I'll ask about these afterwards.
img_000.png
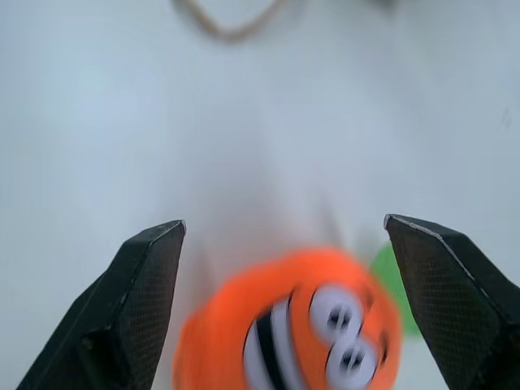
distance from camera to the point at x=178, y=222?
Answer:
100 mm
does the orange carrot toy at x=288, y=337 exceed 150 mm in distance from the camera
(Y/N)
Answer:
N
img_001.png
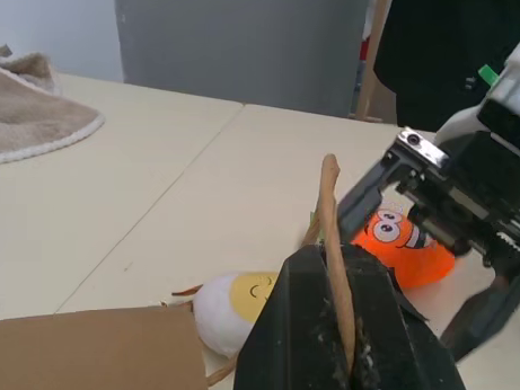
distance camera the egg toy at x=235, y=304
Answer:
274 mm
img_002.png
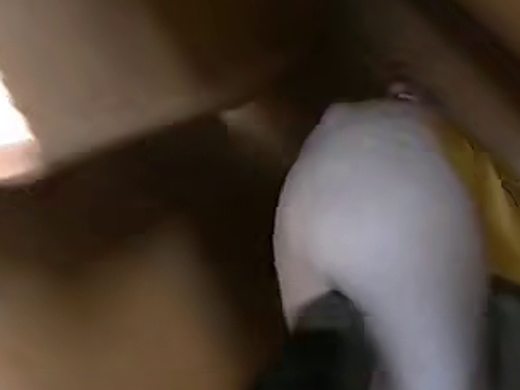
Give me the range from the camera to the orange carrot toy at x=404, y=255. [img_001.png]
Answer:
344 mm
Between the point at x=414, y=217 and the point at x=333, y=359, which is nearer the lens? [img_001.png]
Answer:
the point at x=333, y=359
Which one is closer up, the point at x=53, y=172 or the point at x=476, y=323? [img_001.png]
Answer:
the point at x=476, y=323
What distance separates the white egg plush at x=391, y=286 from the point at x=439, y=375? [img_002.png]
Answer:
13 mm
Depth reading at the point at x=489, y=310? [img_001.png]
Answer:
157 mm
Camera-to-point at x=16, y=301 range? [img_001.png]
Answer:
332 mm
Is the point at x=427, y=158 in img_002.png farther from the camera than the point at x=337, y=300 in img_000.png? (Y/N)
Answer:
N
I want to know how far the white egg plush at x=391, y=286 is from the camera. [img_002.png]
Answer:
85 mm
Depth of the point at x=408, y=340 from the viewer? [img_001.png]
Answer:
59 mm
